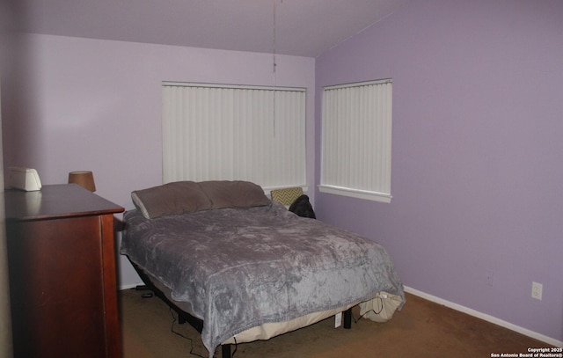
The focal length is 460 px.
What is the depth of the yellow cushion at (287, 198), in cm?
512.5
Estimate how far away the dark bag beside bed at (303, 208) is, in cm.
508.6
